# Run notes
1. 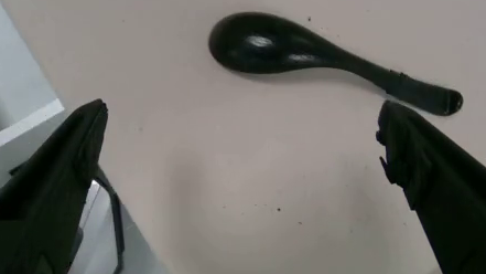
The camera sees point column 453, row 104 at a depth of 25.1 cm.
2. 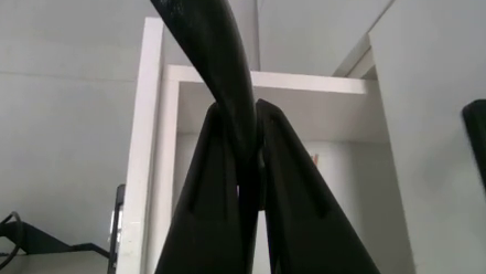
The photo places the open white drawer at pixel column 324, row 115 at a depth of 43.3 cm.
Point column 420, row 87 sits 29.2 cm from the camera.
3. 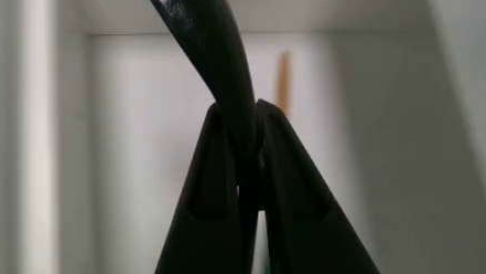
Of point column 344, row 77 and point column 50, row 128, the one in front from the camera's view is point column 50, row 128.
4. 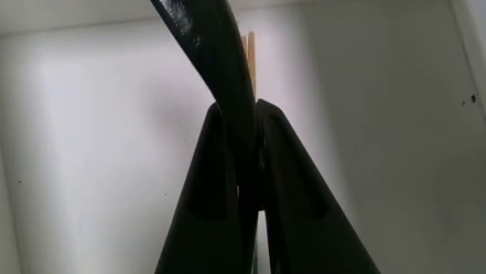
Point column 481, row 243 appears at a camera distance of 32.1 cm.
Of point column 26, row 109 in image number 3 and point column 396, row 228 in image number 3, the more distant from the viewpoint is point column 396, row 228 in image number 3.
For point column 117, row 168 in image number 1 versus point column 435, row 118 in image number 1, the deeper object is point column 435, row 118 in image number 1.
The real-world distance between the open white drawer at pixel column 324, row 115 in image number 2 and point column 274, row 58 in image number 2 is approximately 38.2 cm.
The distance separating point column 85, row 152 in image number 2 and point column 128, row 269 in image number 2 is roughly 59.9 cm.
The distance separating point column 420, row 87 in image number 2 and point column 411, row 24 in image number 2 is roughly 5.8 cm.
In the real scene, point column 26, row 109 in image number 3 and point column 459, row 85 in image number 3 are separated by 20.6 cm, point to point.
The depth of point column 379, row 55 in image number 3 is 37.0 cm.
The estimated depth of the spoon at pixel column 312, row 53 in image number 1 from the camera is 21.3 cm.
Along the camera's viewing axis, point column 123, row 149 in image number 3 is 29.5 cm out.
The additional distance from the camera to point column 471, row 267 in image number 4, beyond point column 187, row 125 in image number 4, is 5.6 cm.
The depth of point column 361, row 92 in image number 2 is 38.2 cm.
